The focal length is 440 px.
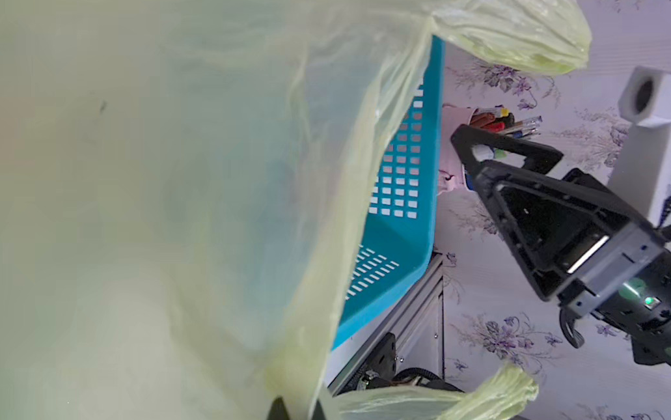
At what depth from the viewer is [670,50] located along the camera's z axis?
581 mm

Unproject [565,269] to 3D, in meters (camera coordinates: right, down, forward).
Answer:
(0.126, 0.030, 0.261)

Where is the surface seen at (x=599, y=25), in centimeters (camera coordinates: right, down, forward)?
(35.3, -23.6, 60.6)

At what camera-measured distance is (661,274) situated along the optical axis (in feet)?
0.89

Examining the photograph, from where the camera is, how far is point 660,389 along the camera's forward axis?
73.6cm

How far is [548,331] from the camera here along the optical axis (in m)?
0.79

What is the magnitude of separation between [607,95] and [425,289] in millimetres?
392

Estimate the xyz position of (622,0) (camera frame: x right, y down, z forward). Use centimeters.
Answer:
(37.1, -25.7, 58.5)

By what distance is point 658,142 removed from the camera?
0.26 meters

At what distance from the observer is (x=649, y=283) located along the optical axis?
0.883 feet

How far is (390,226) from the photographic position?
1.554 ft

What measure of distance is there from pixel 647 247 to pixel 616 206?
2.5cm

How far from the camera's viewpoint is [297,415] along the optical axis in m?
0.09

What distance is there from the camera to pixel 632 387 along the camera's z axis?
2.481 ft
